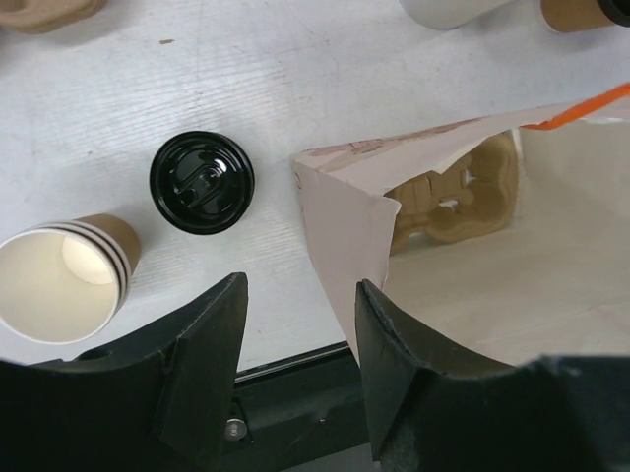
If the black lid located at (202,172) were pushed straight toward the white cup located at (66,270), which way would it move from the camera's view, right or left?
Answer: left
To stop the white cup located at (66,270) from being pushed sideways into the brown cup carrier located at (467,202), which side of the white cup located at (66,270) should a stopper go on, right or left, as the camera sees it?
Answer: right
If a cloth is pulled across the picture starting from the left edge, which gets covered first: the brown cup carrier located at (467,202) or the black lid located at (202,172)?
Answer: the black lid
